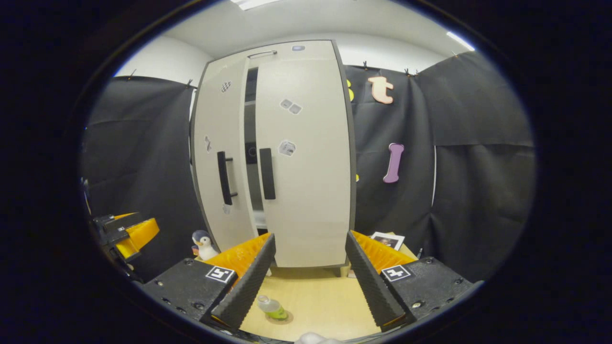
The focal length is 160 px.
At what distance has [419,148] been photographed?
35.1 cm

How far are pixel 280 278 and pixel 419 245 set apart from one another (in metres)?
0.507

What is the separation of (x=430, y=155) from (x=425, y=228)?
11.13 inches

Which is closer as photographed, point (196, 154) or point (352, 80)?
point (196, 154)

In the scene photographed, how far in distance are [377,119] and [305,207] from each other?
35.1cm

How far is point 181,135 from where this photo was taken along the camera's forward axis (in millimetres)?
413

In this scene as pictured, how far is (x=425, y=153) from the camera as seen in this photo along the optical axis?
1.139 feet

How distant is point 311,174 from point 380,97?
382mm

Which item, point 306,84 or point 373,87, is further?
point 373,87

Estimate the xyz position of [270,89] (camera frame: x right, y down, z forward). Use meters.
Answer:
(-0.042, -0.114, 0.147)

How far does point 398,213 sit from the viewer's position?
39.4 cm

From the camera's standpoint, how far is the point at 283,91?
14.8cm

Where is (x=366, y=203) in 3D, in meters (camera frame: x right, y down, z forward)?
(0.168, 0.088, 0.397)

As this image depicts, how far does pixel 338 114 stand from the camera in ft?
0.505

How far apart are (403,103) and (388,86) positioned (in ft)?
0.249

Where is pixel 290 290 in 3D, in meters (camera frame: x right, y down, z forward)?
(-0.027, 0.231, 0.194)

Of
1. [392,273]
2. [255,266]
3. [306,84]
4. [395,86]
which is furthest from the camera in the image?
[395,86]

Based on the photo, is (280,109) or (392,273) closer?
(392,273)

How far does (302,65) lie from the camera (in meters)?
0.142

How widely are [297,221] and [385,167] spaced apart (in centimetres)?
31.3

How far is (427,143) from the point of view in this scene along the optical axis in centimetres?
34.1

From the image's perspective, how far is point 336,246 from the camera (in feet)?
0.611

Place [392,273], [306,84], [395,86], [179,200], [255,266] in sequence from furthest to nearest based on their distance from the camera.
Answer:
[179,200] → [395,86] → [306,84] → [255,266] → [392,273]
